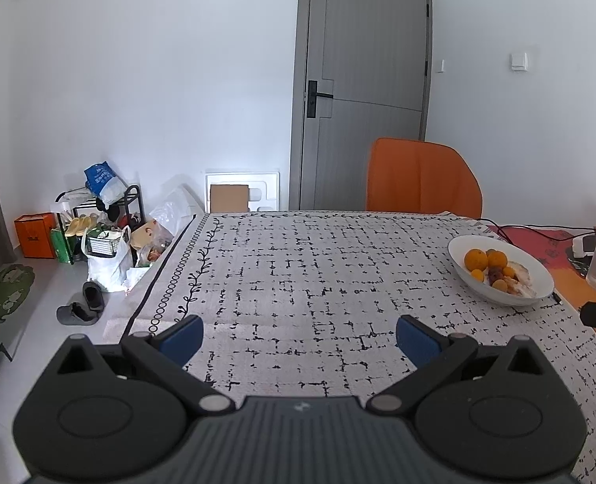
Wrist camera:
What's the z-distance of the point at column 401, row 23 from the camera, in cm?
141.1 centimetres.
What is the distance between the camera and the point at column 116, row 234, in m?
1.441 metres.
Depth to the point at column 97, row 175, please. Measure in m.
1.470 metres.
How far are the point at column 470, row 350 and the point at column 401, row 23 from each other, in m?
2.061 metres.
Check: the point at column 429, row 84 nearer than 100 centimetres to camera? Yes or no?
No.
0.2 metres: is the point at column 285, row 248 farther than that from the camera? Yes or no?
Yes.
